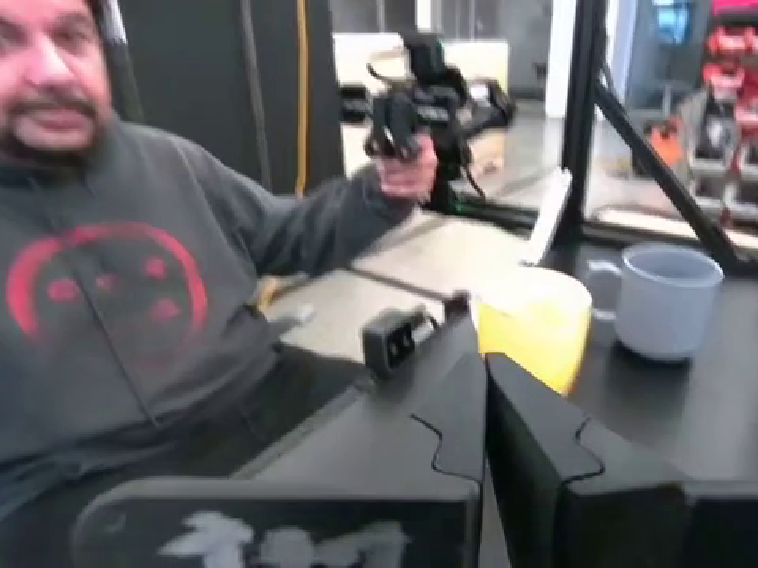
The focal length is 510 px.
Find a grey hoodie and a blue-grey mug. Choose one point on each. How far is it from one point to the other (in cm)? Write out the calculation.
Grey hoodie: pixel (116, 284), depth: about 56.3 cm
Blue-grey mug: pixel (665, 297), depth: about 45.0 cm
Offset across the image: about 55.9 cm
Depth offset = 56.3 - 45.0 = 11.3 cm
Straight-line distance = sqrt(offset across the image^2 + depth offset^2) = sqrt(55.9^2 + 11.3^2) = 57.0 cm
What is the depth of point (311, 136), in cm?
269.6
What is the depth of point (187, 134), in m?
2.236
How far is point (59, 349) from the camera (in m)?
0.525
